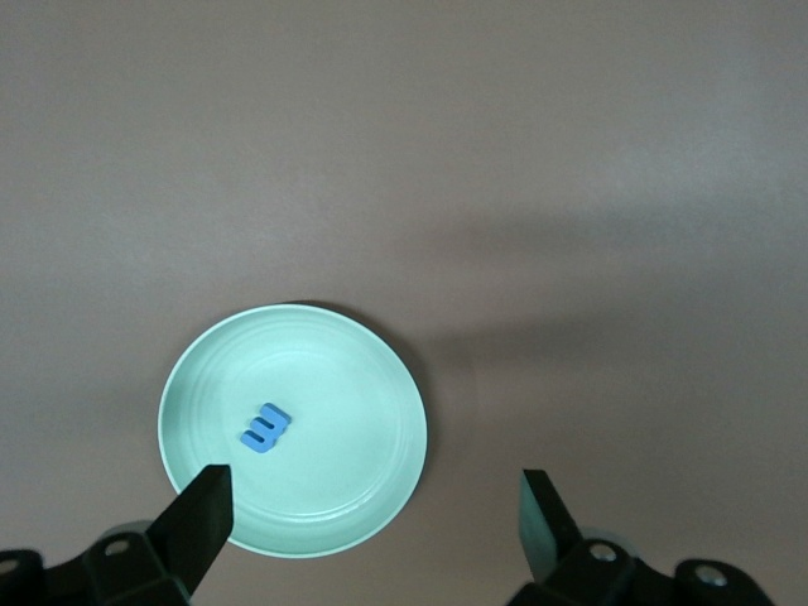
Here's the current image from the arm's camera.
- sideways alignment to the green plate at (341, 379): Left: 4.1 cm.
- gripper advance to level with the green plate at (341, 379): 21.5 cm.
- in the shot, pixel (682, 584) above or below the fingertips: Below.
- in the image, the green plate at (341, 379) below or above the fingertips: Above.
